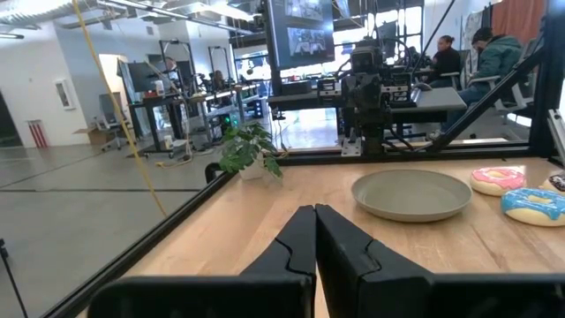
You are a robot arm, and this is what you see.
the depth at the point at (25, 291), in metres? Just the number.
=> 1.626
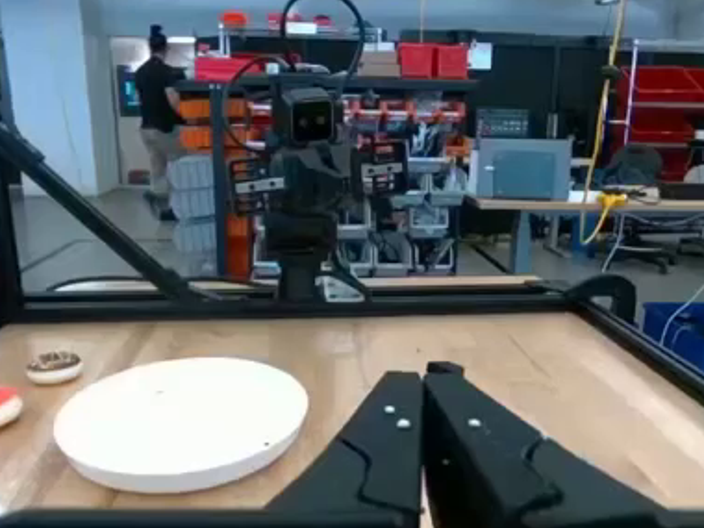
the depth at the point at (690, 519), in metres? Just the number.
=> 0.035
